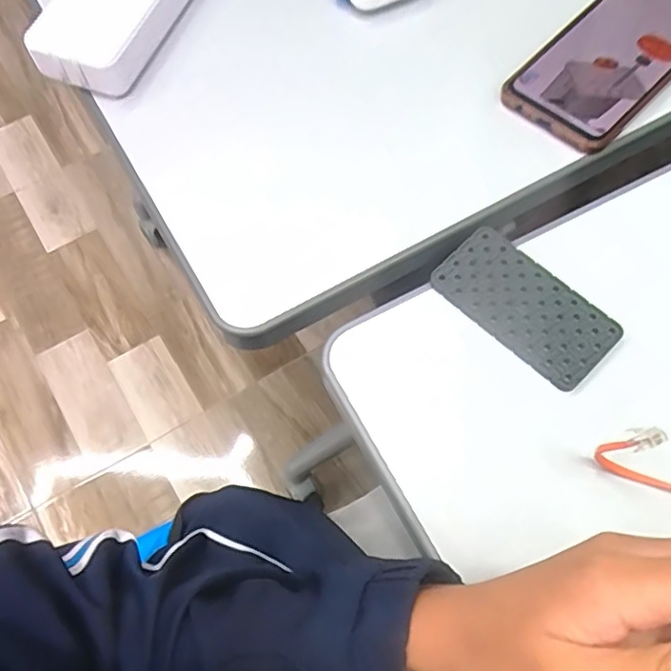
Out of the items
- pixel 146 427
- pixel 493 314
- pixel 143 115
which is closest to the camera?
pixel 493 314

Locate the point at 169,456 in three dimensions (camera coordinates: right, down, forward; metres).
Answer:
(-0.267, 0.198, 0.956)

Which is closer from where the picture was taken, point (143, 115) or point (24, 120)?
point (143, 115)

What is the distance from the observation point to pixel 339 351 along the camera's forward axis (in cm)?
34.4

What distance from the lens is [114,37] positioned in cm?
43.1

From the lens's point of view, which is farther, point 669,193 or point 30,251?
point 30,251

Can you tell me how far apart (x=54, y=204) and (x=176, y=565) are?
100.5 centimetres

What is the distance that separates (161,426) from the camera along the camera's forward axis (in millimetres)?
969

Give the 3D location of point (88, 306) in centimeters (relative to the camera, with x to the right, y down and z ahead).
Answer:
(-42.7, -4.4, 105.4)

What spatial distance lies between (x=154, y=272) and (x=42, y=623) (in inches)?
33.45

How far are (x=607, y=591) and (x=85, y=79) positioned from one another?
41.5cm

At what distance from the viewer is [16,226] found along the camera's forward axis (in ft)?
3.785

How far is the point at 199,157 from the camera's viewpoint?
1.616 ft

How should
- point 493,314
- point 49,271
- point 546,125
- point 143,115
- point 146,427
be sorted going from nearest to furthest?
point 493,314
point 546,125
point 143,115
point 146,427
point 49,271

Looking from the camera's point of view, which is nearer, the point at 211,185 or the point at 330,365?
the point at 330,365

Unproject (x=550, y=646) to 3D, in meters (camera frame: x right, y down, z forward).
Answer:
(0.067, 0.098, 0.179)

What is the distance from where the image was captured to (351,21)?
0.455m

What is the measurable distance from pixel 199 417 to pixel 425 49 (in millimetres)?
677

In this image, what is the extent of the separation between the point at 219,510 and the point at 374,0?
1.228 ft

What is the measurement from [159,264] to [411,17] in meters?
0.724

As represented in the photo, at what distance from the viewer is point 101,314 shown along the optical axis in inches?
41.29

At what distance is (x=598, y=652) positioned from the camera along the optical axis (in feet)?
0.585

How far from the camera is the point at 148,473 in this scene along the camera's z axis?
94.7 centimetres
